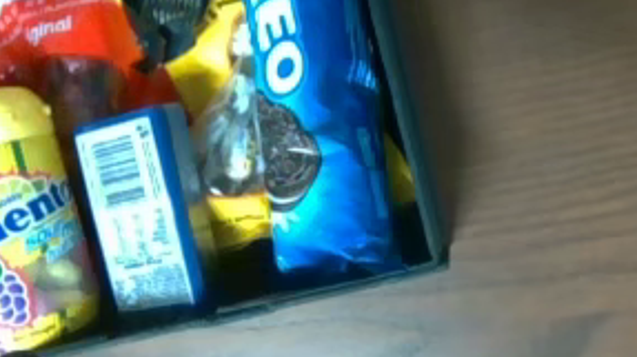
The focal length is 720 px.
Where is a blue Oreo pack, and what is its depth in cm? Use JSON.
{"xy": [320, 116], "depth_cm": 23.7}
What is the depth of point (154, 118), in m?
0.251
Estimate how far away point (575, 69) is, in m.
0.316
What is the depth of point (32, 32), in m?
0.290
